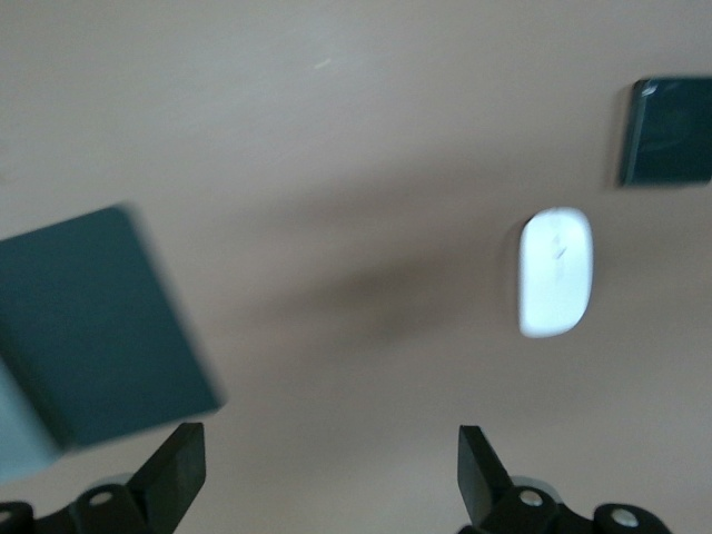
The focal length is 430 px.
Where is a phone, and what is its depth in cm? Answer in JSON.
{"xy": [668, 131], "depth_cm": 34.9}
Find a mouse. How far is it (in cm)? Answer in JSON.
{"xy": [557, 272], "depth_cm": 37.3}
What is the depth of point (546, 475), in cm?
46.2
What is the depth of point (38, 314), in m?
0.37
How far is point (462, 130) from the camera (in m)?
0.35
